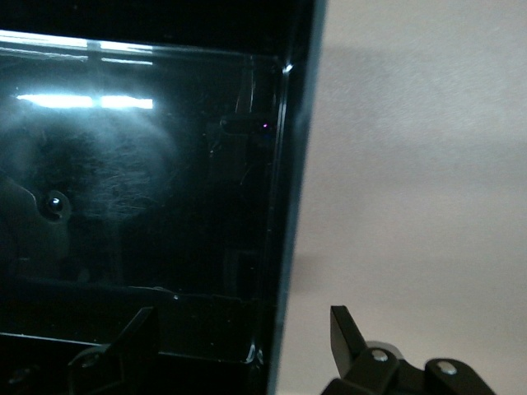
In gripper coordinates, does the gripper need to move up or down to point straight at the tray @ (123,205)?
up
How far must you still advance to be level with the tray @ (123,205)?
roughly 1.9 inches
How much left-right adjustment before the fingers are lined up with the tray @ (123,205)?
left by 3.1 inches
